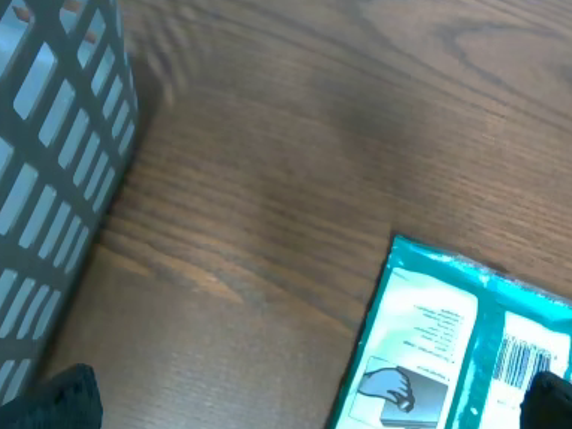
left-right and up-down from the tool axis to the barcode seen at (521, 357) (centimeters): right by 13, down by 14
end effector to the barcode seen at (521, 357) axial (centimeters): 17
